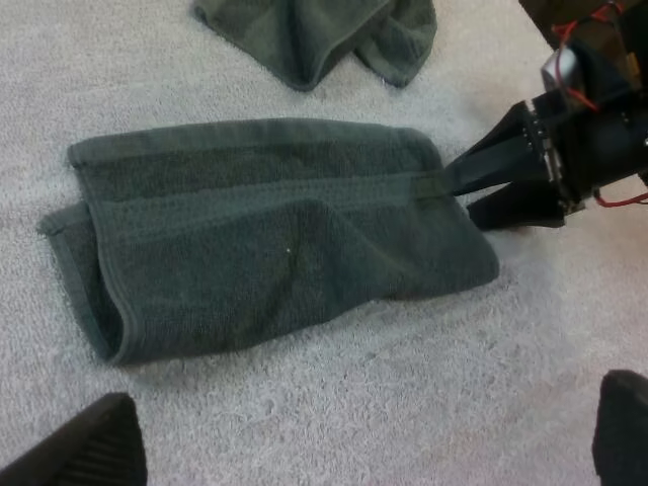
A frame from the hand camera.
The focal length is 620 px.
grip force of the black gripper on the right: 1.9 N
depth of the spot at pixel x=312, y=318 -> 38.8 cm.
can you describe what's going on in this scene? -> a black robot gripper with red wires reaches in from the right and is at the edge of a dark green-grey cloth lying loosely folded on a pale, fuzzy surface. another cloth of a similar colour is partly visible at the top. dark rounded shapes show in the two bottom corners.
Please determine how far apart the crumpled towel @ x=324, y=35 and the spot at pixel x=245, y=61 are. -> 6.6 cm.
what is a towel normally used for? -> drying things off
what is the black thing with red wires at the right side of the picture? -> a robot gripper
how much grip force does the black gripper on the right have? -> the black gripper's grip force is 1.9 N.
